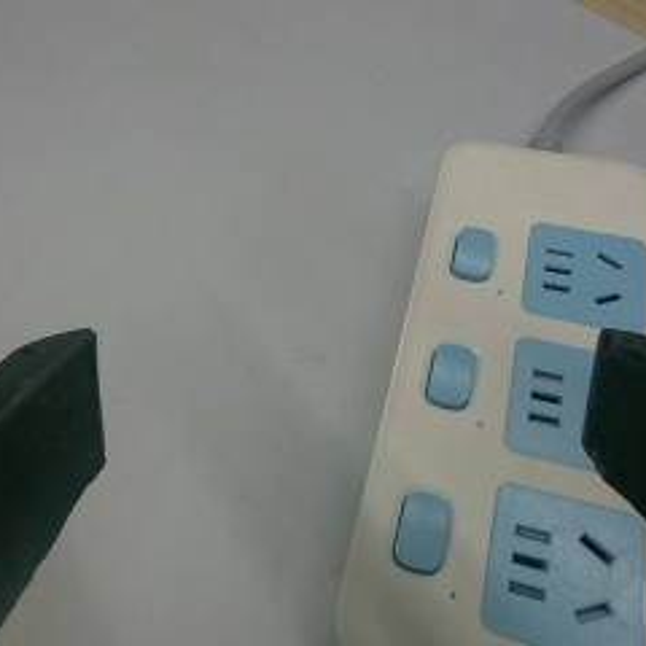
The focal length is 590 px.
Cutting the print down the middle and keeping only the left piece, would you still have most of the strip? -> no
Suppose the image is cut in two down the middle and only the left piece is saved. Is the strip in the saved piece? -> no
